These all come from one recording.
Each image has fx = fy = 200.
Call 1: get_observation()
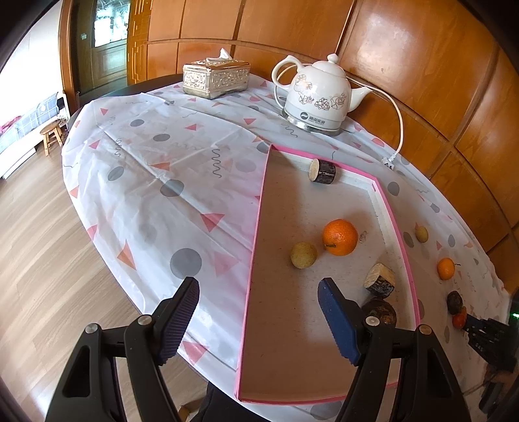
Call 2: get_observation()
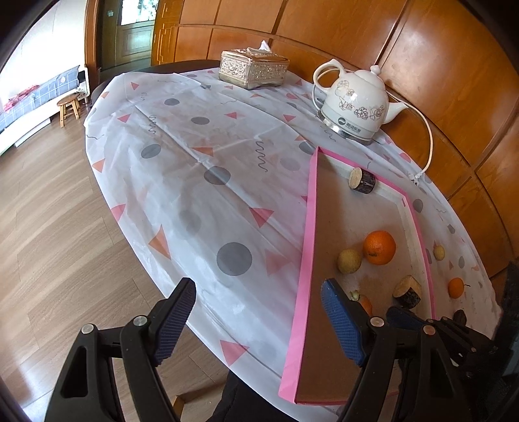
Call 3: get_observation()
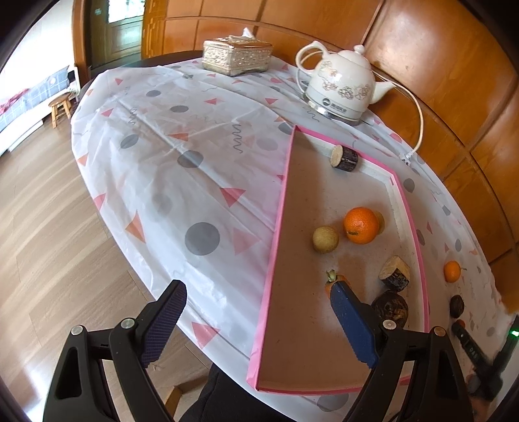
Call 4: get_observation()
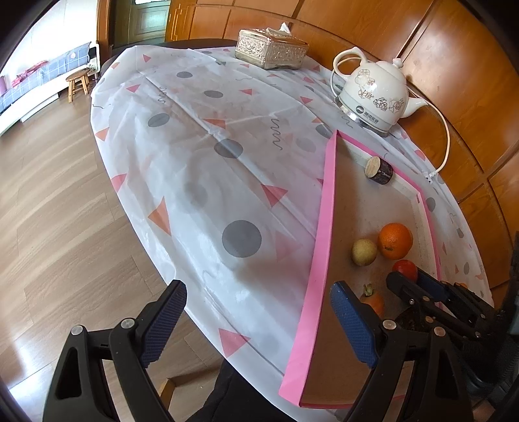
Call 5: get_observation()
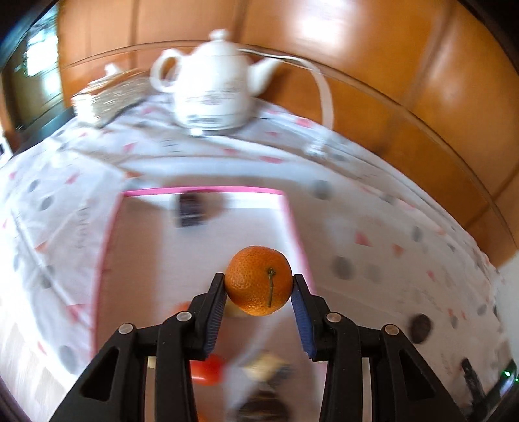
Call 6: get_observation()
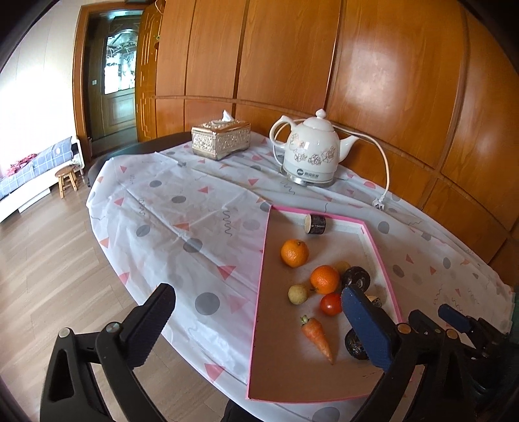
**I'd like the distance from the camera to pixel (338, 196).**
43.8 cm or so.

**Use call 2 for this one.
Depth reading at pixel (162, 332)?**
6.5 cm, roughly.

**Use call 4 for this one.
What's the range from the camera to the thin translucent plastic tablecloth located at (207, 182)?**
The thin translucent plastic tablecloth located at (207, 182) sits about 17.1 cm away.

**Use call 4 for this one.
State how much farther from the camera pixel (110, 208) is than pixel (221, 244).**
Roughly 48.0 cm.

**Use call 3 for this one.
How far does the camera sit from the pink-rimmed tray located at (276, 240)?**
Its depth is about 14.9 cm.

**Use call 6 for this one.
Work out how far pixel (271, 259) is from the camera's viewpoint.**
Roughly 28.5 cm from the viewpoint.

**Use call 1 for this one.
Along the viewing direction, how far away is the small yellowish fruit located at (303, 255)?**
It's roughly 17.7 cm from the lens.

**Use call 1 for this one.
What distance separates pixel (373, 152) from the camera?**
About 42.1 cm from the camera.

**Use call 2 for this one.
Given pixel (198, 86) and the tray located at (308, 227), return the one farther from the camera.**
Pixel (198, 86), I'd say.

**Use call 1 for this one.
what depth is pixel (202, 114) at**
Around 35.4 cm.

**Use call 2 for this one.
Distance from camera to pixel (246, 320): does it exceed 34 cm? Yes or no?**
no

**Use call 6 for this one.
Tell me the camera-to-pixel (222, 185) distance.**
Somewhere near 43.8 cm.

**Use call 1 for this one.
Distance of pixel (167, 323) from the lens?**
Depth: 7.0 cm.

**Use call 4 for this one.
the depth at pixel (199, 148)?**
18.6 cm from the camera.

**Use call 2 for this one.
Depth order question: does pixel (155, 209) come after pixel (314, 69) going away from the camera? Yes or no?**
no

